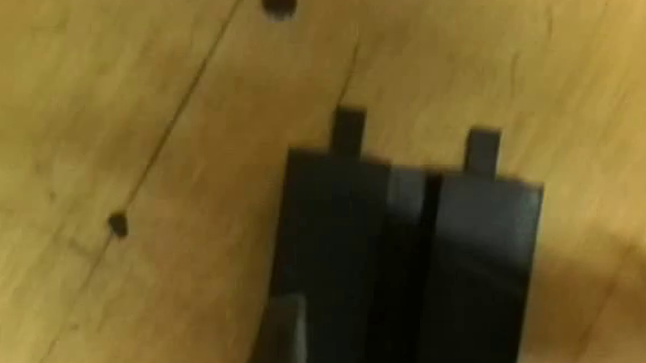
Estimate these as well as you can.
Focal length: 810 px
Operator: Is the point at (62, 233) in excess of 30cm from the lens?
Robot: No
Operator: For this image, determine the depth of the point at (121, 255). Use cm. Number only.
Robot: 21.1
Operator: How far do you reckon the point at (62, 233) is from the point at (254, 321) in cm? Number only.
Robot: 5.4
